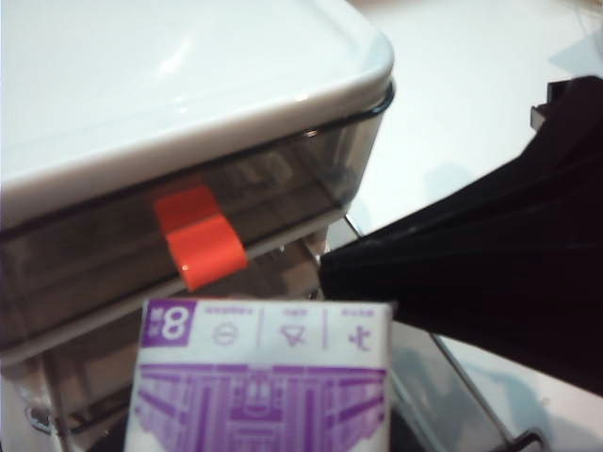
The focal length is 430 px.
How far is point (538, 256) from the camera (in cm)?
9.1
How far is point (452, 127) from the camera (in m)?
0.351
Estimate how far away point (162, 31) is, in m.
0.113
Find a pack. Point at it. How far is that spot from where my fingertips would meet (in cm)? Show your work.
Where the fingertips would meet: at (267, 398), depth ≈ 9.5 cm
Pack: at (259, 378), depth ≈ 7.5 cm
Ahead = object depth - fingertip depth = 7.5 - 9.5 = -2.0 cm
Right of the fingertips ≈ 0.1 cm
Down from the fingertips ≈ -1.2 cm
Distance = √(ahead² + right² + down²) = √((-2.0)² + 0.1² + (-1.2)²) = 2.3 cm
